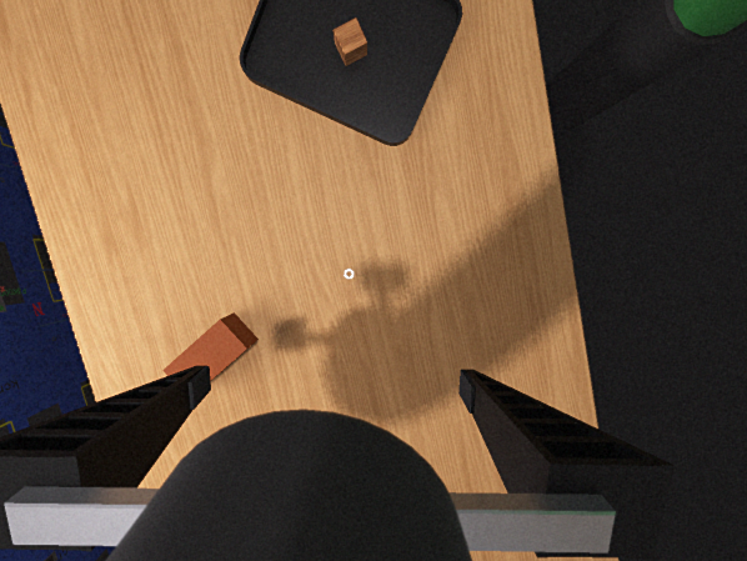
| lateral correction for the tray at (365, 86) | Right. |
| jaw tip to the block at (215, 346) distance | 28 centimetres. |
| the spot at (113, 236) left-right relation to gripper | Left. |
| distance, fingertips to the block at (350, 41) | 36 centimetres. |
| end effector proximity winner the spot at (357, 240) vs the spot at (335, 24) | The spot at (357, 240). |
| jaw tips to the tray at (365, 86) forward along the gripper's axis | 29 centimetres. |
